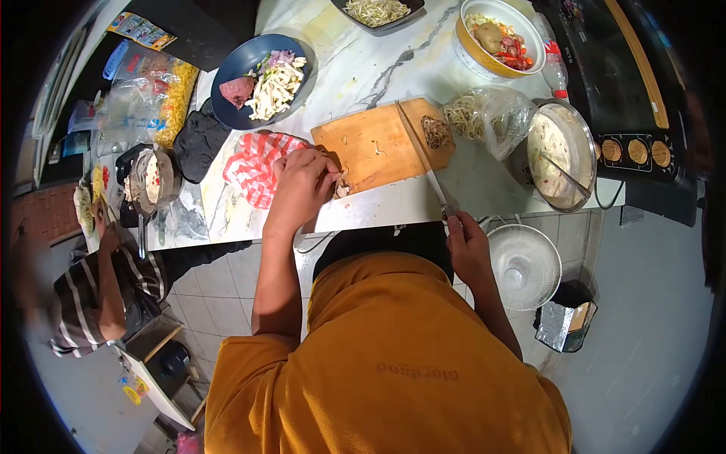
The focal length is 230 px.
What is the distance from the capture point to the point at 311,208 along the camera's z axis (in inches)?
12.77

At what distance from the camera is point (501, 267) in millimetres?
1042

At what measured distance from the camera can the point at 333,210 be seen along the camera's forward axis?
414 mm

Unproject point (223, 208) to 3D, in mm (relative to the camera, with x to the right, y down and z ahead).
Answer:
(-298, -54, 419)

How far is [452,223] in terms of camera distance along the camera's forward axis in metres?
0.343

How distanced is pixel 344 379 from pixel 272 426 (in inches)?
3.32

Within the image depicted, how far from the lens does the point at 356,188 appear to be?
0.391 m

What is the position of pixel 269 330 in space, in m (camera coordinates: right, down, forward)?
(-0.157, 0.155, 0.332)

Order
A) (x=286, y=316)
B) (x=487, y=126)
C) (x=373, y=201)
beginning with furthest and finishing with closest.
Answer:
(x=373, y=201) → (x=286, y=316) → (x=487, y=126)

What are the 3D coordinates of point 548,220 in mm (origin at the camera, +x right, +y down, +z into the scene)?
(2039, -152, 2019)

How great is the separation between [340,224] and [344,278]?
9.8 centimetres

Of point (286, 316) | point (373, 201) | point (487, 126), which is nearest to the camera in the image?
point (487, 126)

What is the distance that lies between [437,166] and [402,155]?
6.5 centimetres

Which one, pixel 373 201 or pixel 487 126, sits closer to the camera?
pixel 487 126

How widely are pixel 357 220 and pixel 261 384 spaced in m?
0.310

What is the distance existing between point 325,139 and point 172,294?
226.9 centimetres

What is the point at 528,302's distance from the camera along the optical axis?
0.931 metres

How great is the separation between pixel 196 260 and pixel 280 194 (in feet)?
3.084

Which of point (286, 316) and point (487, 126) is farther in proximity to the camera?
point (286, 316)

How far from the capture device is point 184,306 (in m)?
1.626

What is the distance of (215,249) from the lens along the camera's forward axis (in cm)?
104.7

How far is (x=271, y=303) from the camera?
331mm
